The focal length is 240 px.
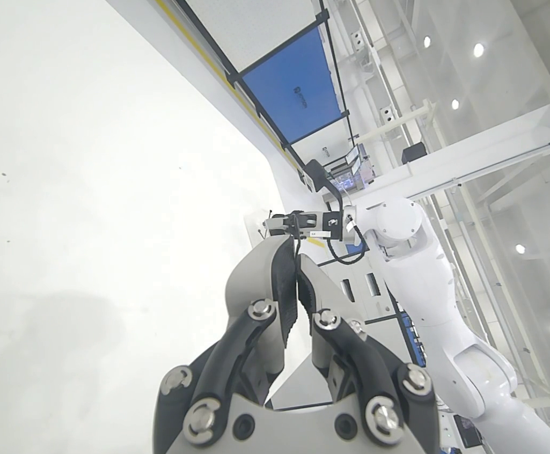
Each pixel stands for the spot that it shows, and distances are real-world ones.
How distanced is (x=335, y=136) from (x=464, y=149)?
1.42m

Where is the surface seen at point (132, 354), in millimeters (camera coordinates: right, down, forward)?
(-125, 114, 212)

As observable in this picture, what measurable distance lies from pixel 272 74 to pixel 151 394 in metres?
2.37

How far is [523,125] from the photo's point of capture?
7.316ft

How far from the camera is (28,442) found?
143 millimetres

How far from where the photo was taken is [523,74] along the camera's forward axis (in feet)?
7.93

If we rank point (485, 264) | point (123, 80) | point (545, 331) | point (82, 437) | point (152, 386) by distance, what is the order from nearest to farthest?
point (82, 437) < point (152, 386) < point (123, 80) < point (545, 331) < point (485, 264)

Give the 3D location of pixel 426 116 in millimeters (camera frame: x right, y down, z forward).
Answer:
(2451, -1748, 3799)

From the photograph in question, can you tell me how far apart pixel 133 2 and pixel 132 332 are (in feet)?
6.17

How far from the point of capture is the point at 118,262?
233 mm

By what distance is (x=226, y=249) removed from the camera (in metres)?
0.40

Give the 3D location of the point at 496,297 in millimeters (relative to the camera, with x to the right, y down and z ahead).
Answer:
(3713, 1184, 3651)

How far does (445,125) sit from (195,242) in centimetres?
460.8

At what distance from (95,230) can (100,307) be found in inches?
2.69

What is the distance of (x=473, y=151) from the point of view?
2.48 m

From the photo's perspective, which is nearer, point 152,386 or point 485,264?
point 152,386

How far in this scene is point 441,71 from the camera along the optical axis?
3505 mm

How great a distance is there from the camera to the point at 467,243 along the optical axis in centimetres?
390.1

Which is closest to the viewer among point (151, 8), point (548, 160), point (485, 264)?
point (151, 8)

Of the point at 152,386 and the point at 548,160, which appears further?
the point at 548,160

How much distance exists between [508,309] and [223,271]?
16.885 feet

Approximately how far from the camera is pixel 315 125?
2.73 metres

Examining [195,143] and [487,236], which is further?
[487,236]
